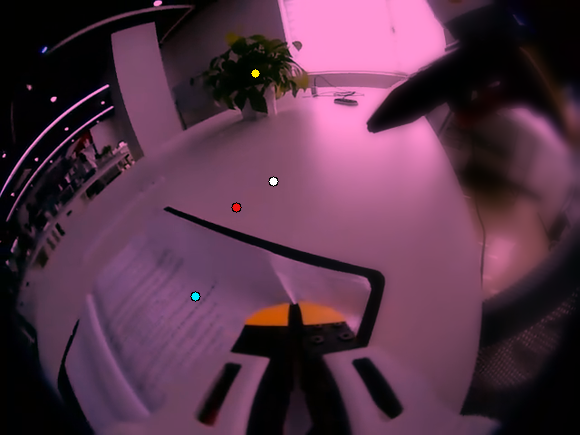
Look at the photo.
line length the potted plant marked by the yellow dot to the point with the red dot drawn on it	46.9 centimetres
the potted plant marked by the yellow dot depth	44.4 centimetres
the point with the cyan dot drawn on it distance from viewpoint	13.1 centimetres
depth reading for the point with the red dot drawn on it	22.9 centimetres
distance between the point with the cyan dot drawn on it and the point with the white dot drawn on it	17.8 centimetres
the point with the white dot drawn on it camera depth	25.9 centimetres
